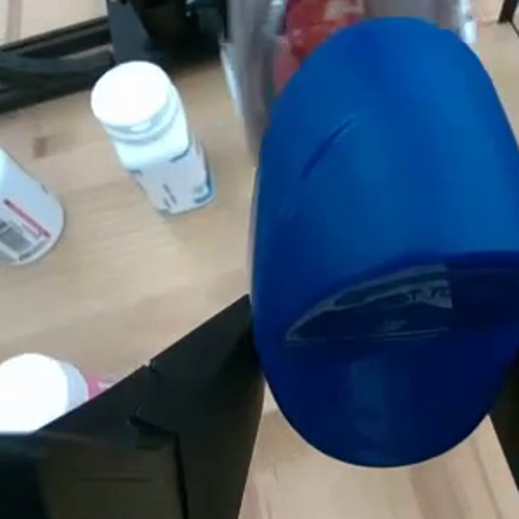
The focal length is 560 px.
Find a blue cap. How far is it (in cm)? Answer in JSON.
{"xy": [402, 256], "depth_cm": 6.5}
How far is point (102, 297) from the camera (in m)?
0.316
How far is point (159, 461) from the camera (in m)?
0.055
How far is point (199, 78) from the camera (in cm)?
56.0
